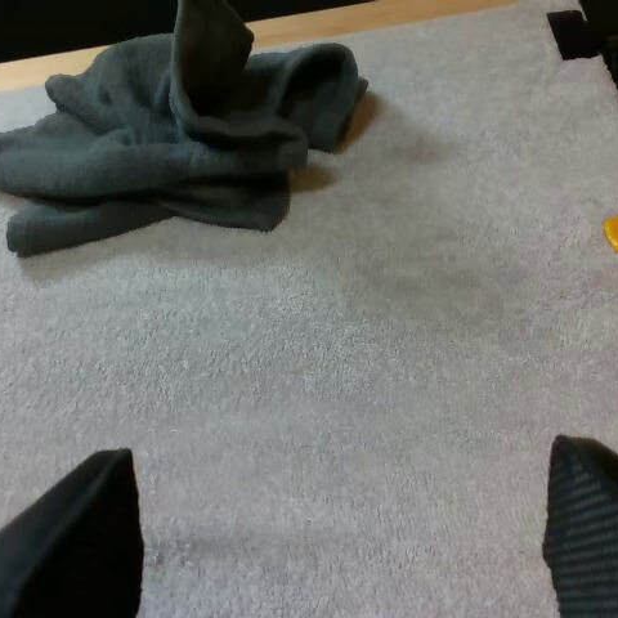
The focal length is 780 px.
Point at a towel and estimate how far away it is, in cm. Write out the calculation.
Location: (182, 125)
Edge pixels: (8, 243), (342, 46)
Span in pixels = √((342 − 8)² + (243 − 46)²) = 388 px
Real span ≈ 25.5 cm
Depth = focal length × real span / span in pixels = 780 × 25.5 / 388 = 51.3 cm
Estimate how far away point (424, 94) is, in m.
0.584
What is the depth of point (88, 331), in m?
0.462
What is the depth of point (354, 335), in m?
0.429
